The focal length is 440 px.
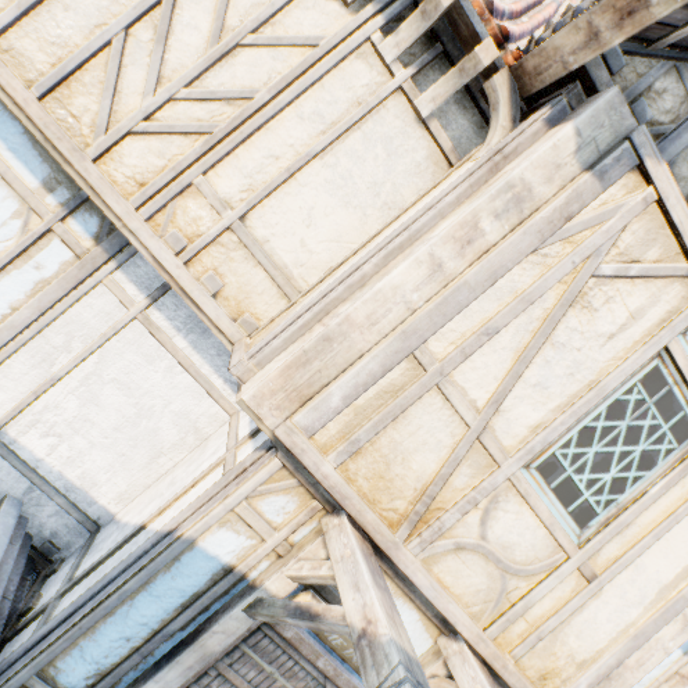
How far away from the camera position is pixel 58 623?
3001 millimetres

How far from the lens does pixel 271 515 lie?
306 centimetres

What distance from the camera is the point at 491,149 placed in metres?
3.11

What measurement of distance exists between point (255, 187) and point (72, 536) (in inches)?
151

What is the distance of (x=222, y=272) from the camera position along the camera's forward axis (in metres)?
3.62

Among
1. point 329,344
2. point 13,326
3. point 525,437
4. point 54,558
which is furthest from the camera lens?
point 54,558

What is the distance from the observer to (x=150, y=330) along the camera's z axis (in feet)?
13.5

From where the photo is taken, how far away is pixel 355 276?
2928mm

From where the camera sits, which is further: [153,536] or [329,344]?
[153,536]

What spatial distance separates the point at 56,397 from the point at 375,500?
10.4 feet

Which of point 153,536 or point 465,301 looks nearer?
point 465,301

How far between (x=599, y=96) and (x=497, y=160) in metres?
0.69

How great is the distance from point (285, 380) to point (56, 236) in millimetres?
2728

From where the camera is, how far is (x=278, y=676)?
10.7 feet

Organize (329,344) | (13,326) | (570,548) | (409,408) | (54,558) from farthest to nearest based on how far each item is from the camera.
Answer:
(54,558)
(13,326)
(570,548)
(409,408)
(329,344)

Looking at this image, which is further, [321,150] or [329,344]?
[321,150]

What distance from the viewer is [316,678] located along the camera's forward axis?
3324 mm

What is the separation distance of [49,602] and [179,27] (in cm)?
455

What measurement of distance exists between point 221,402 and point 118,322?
3.99 feet

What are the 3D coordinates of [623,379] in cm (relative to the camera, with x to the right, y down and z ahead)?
(194, 24, 316)

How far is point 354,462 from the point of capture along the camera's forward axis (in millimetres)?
2901

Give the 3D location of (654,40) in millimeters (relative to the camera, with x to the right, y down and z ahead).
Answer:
(1971, -1935, 2893)

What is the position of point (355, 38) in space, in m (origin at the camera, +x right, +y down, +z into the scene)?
(0.08, -2.39, 3.47)
